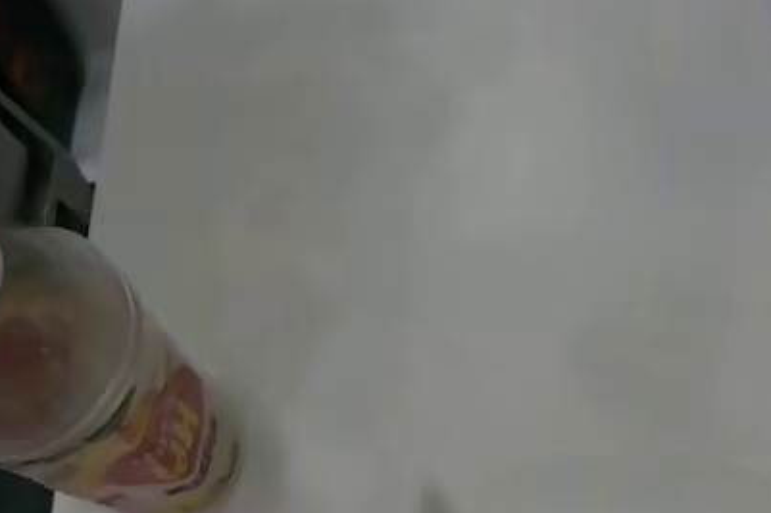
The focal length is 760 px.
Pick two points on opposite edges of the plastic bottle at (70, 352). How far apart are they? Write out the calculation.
Actual size ≈ 6.5 cm
Edge pixels: (26, 476), (105, 255)
Size in the image = √((105 - 26)² + (476 - 255)²) = 235 px
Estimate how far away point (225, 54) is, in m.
0.416
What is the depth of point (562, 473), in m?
0.334
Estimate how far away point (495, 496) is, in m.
0.331
